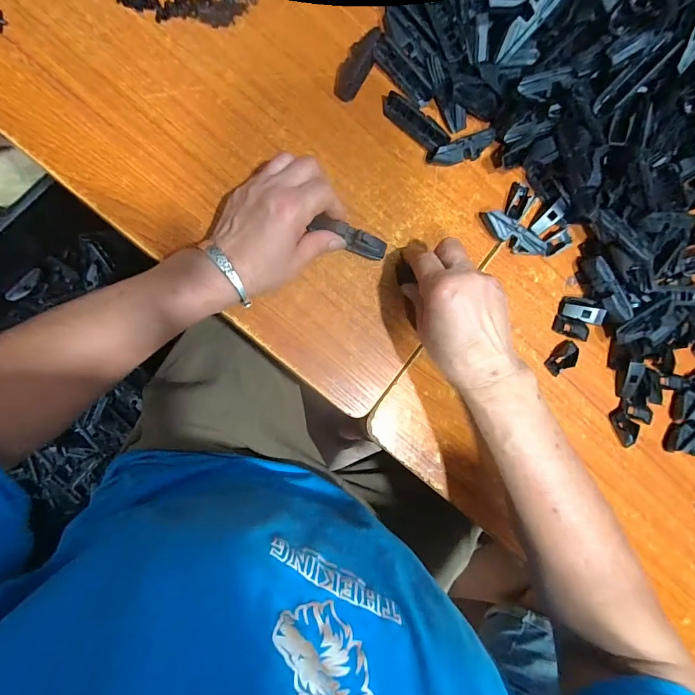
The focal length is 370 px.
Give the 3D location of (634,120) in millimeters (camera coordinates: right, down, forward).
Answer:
(284, -225, 382)

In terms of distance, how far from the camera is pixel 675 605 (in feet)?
1.423

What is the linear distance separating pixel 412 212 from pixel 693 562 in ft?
1.684

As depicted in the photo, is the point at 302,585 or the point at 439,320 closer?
the point at 302,585

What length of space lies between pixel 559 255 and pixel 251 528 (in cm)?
40.0

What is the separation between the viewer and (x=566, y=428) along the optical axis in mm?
406

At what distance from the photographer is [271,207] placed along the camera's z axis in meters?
0.277

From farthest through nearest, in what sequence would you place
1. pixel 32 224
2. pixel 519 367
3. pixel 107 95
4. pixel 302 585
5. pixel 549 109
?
pixel 32 224 → pixel 549 109 → pixel 107 95 → pixel 519 367 → pixel 302 585

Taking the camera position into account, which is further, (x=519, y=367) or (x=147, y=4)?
(x=147, y=4)

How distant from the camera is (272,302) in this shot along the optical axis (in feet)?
1.118

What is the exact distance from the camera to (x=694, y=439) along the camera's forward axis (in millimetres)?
430

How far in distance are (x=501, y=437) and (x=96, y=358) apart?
0.972 feet

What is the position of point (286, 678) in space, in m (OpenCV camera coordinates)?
(-0.028, 0.152, 0.167)

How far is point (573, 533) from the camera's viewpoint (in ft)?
0.880

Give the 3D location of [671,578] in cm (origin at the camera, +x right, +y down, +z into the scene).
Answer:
(36.9, 26.4, 43.6)

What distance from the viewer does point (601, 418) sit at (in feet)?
1.375

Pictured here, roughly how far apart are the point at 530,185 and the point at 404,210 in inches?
5.80

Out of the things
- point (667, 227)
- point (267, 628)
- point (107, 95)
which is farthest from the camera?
point (667, 227)

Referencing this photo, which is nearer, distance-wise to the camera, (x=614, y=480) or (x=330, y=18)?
(x=330, y=18)

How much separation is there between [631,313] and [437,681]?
385mm

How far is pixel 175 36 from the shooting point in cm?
34.1

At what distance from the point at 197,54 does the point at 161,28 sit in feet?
0.122

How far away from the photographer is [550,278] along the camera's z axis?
41.1cm
